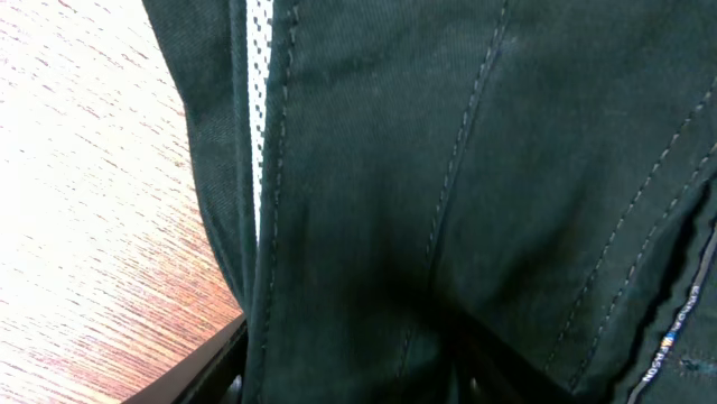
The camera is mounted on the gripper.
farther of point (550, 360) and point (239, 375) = point (550, 360)
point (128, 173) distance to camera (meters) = 0.086
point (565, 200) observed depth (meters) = 0.104
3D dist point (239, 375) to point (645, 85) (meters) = 0.128
